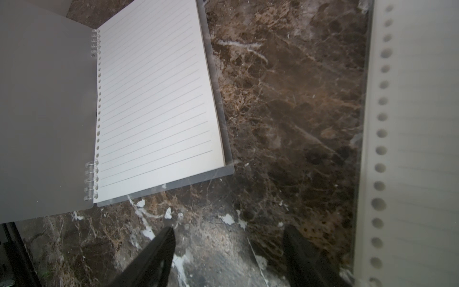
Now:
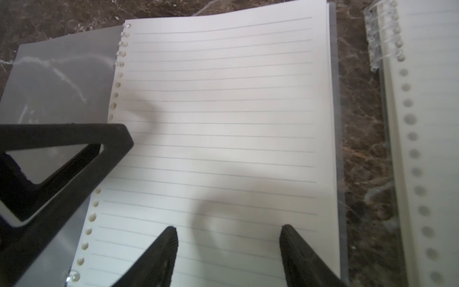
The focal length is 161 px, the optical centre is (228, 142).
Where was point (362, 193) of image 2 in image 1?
[348, 138]
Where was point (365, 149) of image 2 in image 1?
[354, 98]
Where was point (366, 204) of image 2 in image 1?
[351, 147]
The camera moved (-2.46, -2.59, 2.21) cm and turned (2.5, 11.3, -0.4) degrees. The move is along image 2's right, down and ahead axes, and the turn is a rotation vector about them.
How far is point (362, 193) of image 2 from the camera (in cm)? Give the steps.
Match in image 1: (348, 138)
Lens distortion: small
Corrected for the turn = (348, 138) rotated by (-2.5, -11.3, 0.4) degrees = (304, 146)
Parallax in x = 304 - 362 = -58 px
Pixels from centre = 304 - 228 = 76 px
Depth = (focal length × move right - pixels from centre × move ahead) / parallax = (161 × (-2.46) - 76 × 2.21) / (-58) = (-396.06 - 167.96) / (-58) = -564.02 / (-58) = 9.7 cm
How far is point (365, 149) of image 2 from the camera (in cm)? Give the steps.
Match in image 1: (354, 98)
Lens distortion: small
Corrected for the turn = (354, 98) rotated by (-2.5, -11.3, 0.4) degrees = (308, 111)
Parallax in x = 308 - 365 = -57 px
Pixels from centre = 308 - 228 = 80 px
Depth = (focal length × move right - pixels from centre × move ahead) / parallax = (161 × (-2.46) - 80 × 2.21) / (-57) = (-396.06 - 176.8) / (-57) = -572.86 / (-57) = 10.1 cm
